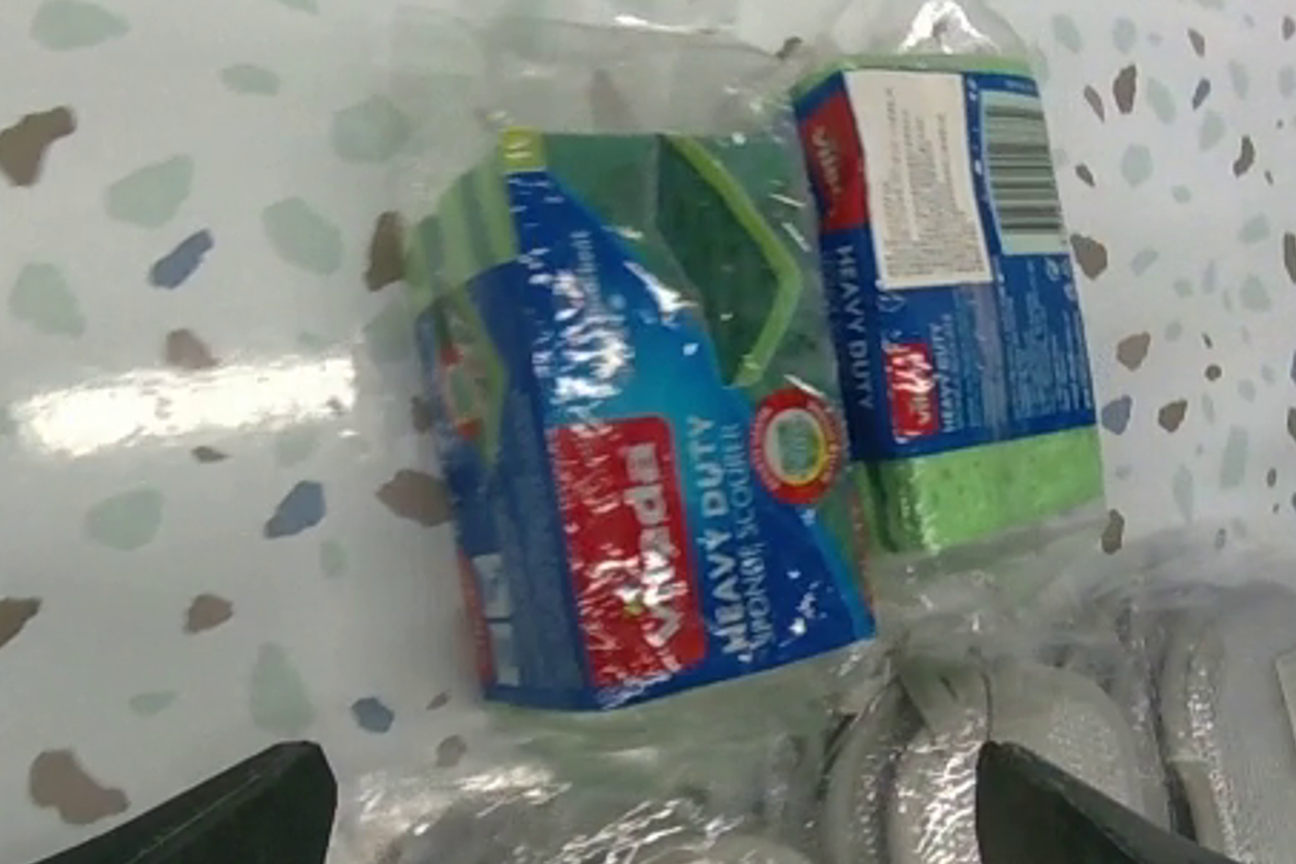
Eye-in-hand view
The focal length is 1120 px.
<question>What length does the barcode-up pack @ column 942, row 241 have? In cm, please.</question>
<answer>11.4 cm</answer>
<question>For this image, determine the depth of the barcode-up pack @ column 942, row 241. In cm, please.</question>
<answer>26.3 cm</answer>
